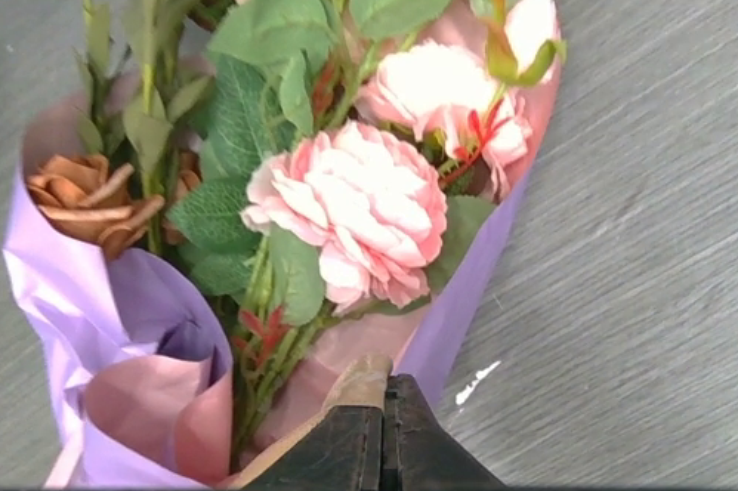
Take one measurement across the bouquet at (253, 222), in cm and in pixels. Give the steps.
Actual size: about 17.9 cm
Endpoints: (9, 222), (510, 222)
Size in the image = 510 - 9 = 501 px
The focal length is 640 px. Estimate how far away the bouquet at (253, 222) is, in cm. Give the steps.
Distance = focal length * actual size / size in the image = 640 * 17.9 / 501 = 22.9 cm
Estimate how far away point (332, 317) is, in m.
0.27
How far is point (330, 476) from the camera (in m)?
0.09
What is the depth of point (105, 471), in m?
0.20
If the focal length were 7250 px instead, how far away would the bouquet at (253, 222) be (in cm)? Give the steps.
Distance = focal length * actual size / size in the image = 7250 * 17.9 / 501 = 259.0 cm
